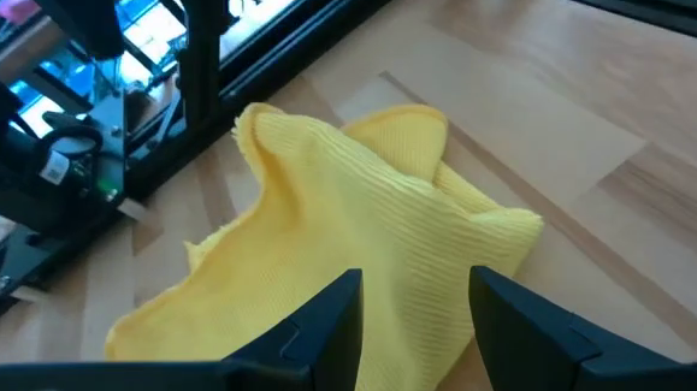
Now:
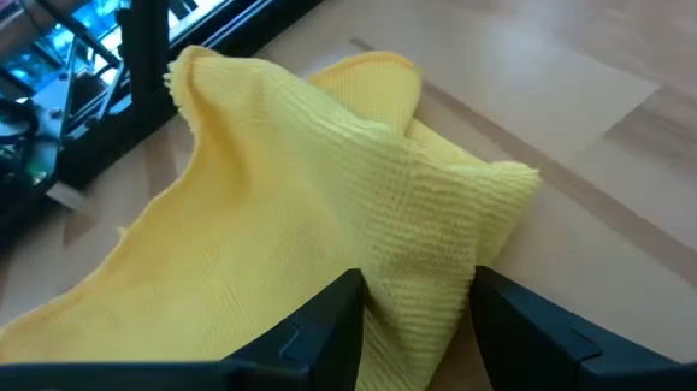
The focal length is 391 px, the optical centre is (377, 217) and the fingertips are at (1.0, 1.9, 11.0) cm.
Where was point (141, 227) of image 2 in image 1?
[215, 253]
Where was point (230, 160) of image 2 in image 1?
[287, 199]
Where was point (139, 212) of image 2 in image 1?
[203, 232]
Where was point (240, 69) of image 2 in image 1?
[296, 125]
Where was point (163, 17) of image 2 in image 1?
[216, 52]
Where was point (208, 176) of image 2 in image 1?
[270, 212]
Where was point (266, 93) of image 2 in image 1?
[319, 147]
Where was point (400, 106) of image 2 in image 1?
[430, 153]
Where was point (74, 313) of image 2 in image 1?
[162, 320]
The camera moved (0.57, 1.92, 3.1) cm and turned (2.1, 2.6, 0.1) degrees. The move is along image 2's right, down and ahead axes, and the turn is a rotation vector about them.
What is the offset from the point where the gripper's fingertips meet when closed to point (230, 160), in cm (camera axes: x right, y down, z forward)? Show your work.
In image 1: (287, 199)
Lens distortion: small
Corrected for the turn = (287, 199) rotated by (-2.1, -2.6, -0.1) degrees = (268, 213)
Parallax in y = 213 - 160 = 53 px
Pixels from centre = 213 - 217 = -4 px
Depth = (focal length * move down - pixels from centre * move ahead) / parallax = (391 * 1.92 - (-4) * 3.1) / 53 = (750.72 - (-12.4)) / 53 = 763.12 / 53 = 14.4 cm
Right of the camera = (x - centre x) * depth / focal length = (230 - 377) * 14.4 / 391 = -5.4 cm
Down from the camera = (y - centre y) * depth / focal length = (160 - 217) * 14.4 / 391 = -2.1 cm
From the fingertips = (right, down, depth) - fingertips = (-5.4, -2.1, 14.4) - (1.0, 1.9, 11.0) = (-6.4, -4.0, 3.4) cm
Between the fingers? no
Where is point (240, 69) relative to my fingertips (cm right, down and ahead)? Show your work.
In image 1: (296, 125)
Lens distortion: small
Corrected for the turn = (296, 125) rotated by (-2.1, -2.6, -0.1) degrees = (278, 139)
Parallax in y = 139 - 69 = 70 px
Pixels from centre = 139 - 217 = -78 px
Depth = (focal length * move down - pixels from centre * move ahead) / parallax = (391 * 1.92 - (-78) * 3.1) / 70 = (750.72 - (-241.8)) / 70 = 992.52 / 70 = 14.2 cm
Right of the camera = (x - centre x) * depth / focal length = (240 - 377) * 14.2 / 391 = -5.0 cm
Down from the camera = (y - centre y) * depth / focal length = (69 - 217) * 14.2 / 391 = -5.4 cm
From the fingertips = (right, down, depth) - fingertips = (-5.0, -5.4, 14.2) - (1.0, 1.9, 11.0) = (-6.0, -7.3, 3.2) cm
Between the fingers? no
